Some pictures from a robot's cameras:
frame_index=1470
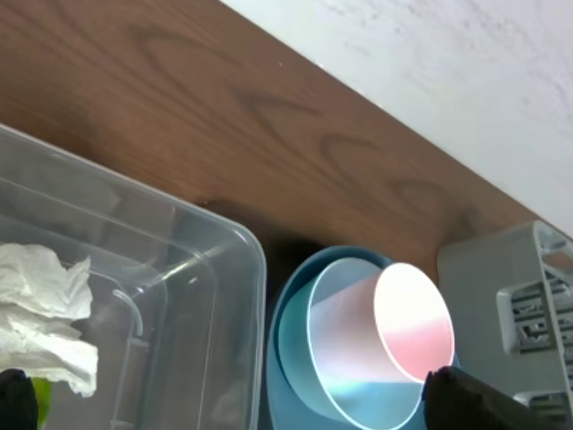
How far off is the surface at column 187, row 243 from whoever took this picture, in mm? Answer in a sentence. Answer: The depth is 246 mm.
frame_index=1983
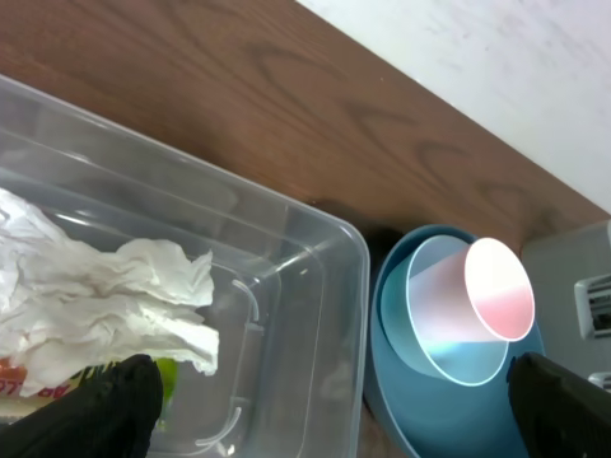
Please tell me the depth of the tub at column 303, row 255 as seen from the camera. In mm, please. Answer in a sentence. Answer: It's about 264 mm away.
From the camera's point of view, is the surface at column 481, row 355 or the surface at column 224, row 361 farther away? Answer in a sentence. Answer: The surface at column 481, row 355 is further away.
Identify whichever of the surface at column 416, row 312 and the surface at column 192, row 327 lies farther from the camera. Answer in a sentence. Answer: I'd go with the surface at column 416, row 312.
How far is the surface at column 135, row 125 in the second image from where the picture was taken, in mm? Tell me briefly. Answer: About 300 mm from the camera.
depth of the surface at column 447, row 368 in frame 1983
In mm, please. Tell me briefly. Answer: Roughly 306 mm from the viewpoint.
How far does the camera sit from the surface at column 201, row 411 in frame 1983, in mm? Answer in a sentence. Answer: I'd say 250 mm.
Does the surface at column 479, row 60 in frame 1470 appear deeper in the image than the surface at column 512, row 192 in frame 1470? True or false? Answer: false
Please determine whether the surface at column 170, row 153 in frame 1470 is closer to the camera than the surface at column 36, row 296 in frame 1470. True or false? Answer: false
